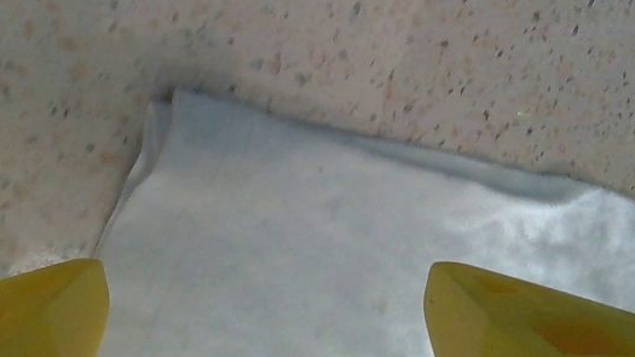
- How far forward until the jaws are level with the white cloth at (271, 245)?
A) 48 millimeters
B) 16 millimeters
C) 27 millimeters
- A)
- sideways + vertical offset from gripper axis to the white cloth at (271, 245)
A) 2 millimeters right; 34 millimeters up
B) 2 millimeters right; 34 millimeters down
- B)
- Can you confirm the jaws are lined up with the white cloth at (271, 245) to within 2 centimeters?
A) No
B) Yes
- A)
